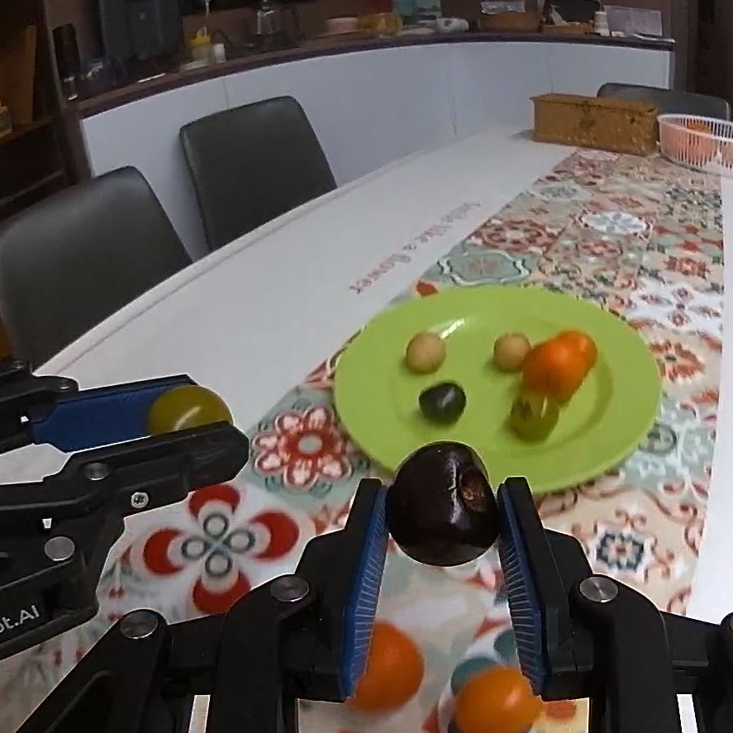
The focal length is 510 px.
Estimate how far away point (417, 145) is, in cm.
176.0
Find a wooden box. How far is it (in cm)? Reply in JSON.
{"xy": [625, 127], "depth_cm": 88.2}
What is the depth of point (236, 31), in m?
1.355
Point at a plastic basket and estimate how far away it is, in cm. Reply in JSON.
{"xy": [712, 145], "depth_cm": 76.0}
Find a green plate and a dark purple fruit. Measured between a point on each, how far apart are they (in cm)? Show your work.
Green plate: at (606, 418), depth ~ 29.7 cm
Dark purple fruit: at (441, 511), depth ~ 10.6 cm
Offset across the image ~ 10.0 cm
Depth offset = 29.7 - 10.6 = 19.1 cm
Straight-line distance = sqrt(offset across the image**2 + depth offset**2) = sqrt(10.0**2 + 19.1**2) = 21.6 cm
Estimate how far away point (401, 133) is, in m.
1.653
